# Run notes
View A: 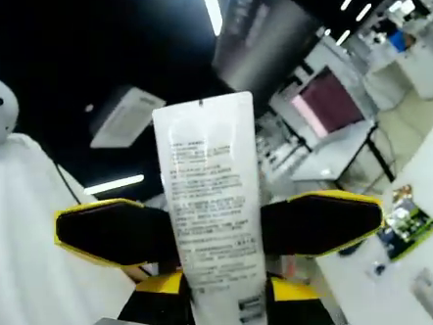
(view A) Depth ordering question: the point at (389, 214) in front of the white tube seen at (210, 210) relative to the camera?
no
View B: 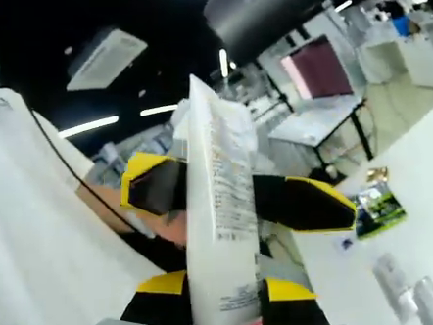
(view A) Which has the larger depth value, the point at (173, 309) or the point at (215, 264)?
point at (215, 264)
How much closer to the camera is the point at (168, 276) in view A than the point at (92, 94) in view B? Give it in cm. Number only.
288.7
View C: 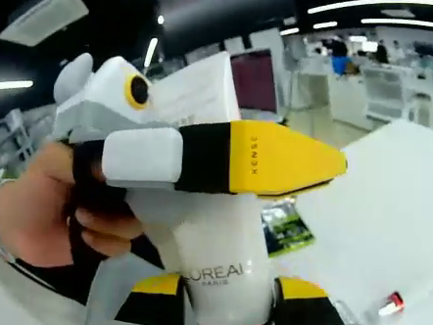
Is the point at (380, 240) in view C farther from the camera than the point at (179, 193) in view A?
yes
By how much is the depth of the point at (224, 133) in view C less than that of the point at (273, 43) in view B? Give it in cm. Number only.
56.1
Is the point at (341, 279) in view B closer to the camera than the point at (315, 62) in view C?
yes
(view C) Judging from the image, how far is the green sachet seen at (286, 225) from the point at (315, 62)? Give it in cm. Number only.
320.0
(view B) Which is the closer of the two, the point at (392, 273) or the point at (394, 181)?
point at (392, 273)
